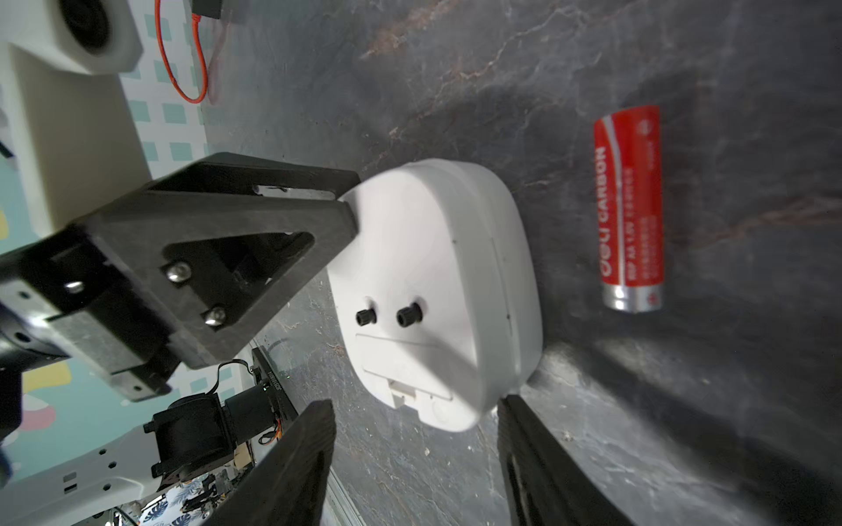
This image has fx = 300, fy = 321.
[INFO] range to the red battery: 7.3 cm.
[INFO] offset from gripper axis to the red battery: 5.3 cm right / 6.5 cm up.
